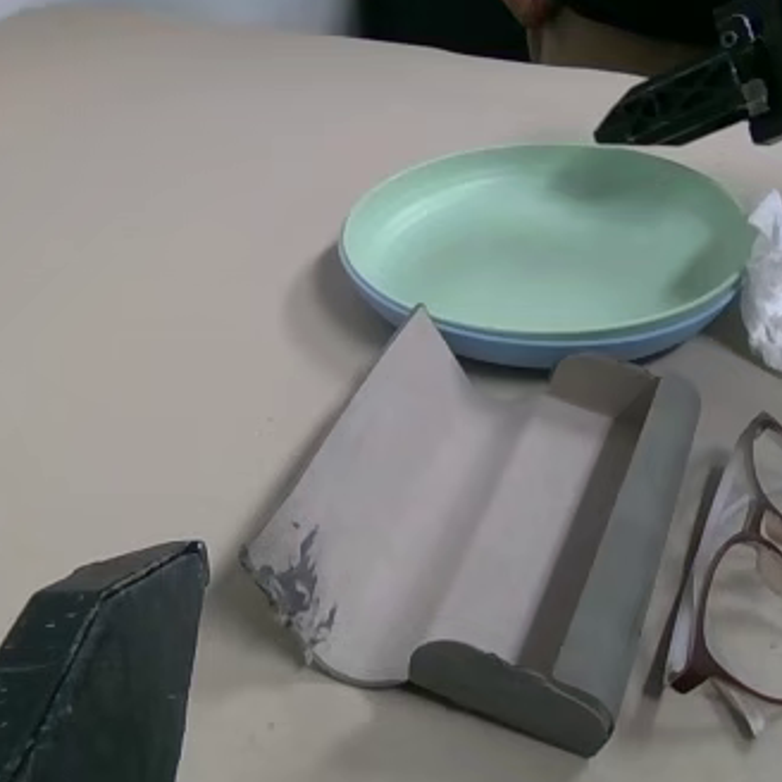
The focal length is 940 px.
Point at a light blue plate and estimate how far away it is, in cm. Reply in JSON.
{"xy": [475, 339], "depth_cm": 37.5}
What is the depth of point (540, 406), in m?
0.358
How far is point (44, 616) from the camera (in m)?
0.076
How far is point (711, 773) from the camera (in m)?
0.236
